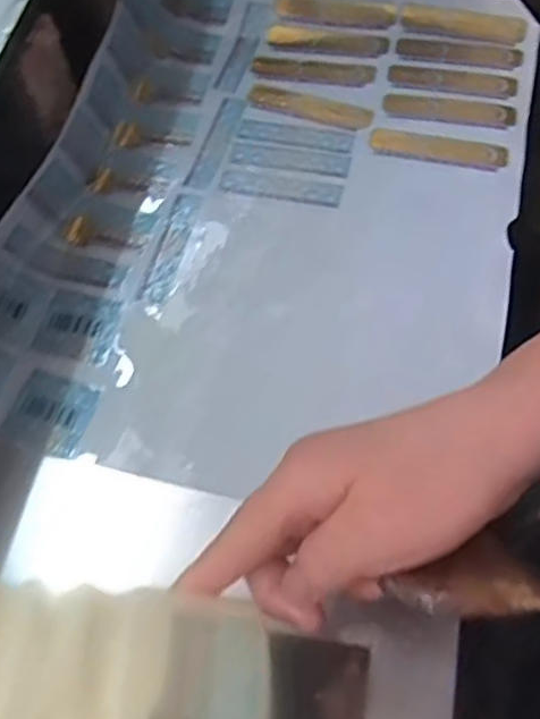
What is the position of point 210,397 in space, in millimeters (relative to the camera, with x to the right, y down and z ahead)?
(-34, 21, 437)

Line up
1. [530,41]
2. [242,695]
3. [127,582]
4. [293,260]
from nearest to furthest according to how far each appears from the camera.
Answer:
[242,695] < [127,582] < [293,260] < [530,41]

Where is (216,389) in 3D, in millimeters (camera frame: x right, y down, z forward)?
(-31, 16, 439)

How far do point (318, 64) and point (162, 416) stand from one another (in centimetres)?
28.1

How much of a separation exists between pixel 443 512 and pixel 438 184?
0.27 metres

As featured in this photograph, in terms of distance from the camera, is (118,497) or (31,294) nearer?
(118,497)

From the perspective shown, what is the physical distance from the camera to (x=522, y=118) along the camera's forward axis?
49.0 cm

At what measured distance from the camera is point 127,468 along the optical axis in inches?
16.88

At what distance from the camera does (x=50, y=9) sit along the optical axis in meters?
0.42

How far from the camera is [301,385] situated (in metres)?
0.43

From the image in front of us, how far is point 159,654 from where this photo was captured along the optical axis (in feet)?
0.90

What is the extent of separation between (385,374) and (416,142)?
0.17 metres

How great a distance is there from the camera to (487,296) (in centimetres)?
43.6

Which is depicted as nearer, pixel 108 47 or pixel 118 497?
pixel 118 497

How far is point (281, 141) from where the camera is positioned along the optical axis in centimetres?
50.2

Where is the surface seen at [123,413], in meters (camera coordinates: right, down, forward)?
(-0.084, 0.030, 0.439)

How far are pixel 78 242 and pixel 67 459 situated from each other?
0.462 feet

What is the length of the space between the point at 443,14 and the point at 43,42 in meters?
0.29

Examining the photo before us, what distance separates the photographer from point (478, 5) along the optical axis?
515 mm

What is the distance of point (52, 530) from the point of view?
41.7 centimetres

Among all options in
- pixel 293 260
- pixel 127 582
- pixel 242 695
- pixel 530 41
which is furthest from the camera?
pixel 530 41

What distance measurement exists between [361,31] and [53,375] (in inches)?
13.09

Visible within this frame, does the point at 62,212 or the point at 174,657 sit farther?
the point at 62,212
